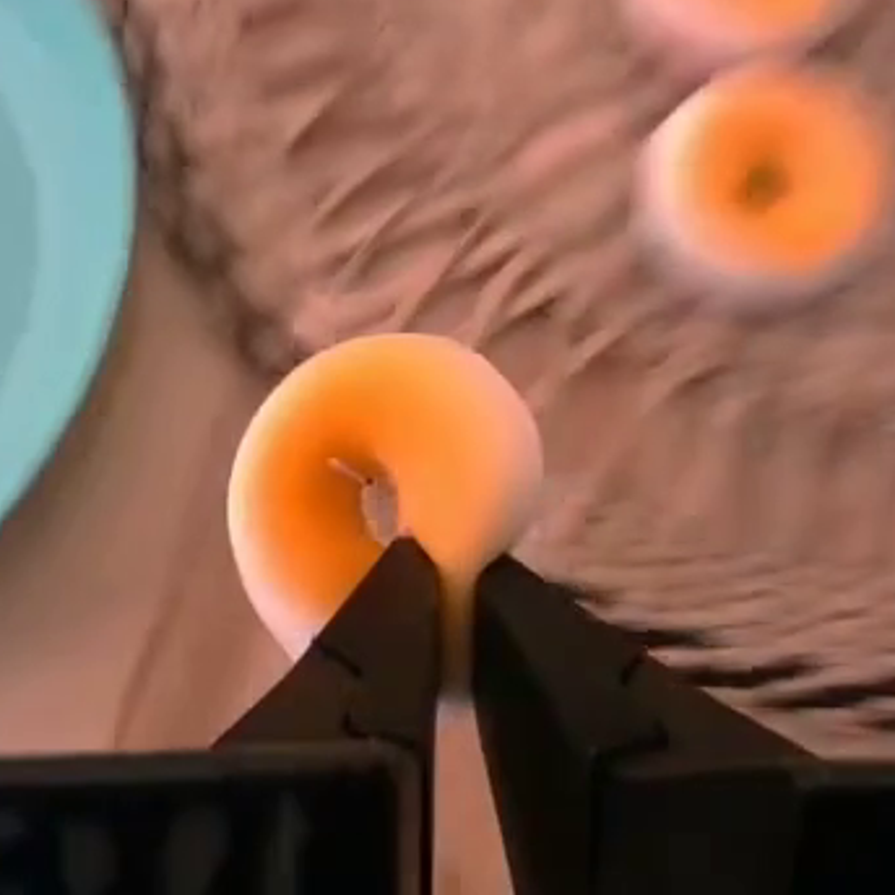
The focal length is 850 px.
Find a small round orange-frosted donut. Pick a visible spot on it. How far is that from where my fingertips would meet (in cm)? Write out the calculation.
Where the fingertips would meet: at (462, 582), depth ≈ 11.0 cm
Small round orange-frosted donut: at (396, 409), depth ≈ 10.9 cm
Ahead = object depth - fingertip depth = 10.9 - 11.0 = -0.1 cm
Right of the fingertips ≈ -0.9 cm
Down from the fingertips ≈ -2.2 cm
Total distance = sqrt(ahead^2 + right^2 + down^2) = sqrt((-0.1)^2 + (-0.9)^2 + (-2.2)^2) = 2.4 cm
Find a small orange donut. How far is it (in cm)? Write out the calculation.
Location: (768, 165)
Opposite edges: (683, 102), (849, 267)
Size in pixels = sqrt((849 - 683)^2 + (267 - 102)^2) = 234 px
True size ≈ 4.7 cm
Depth = focal length * true size / size in pixels = 850 * 4.7 / 234 = 17.1 cm
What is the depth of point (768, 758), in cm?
5.7
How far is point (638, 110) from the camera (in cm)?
19.2
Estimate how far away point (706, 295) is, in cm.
18.1
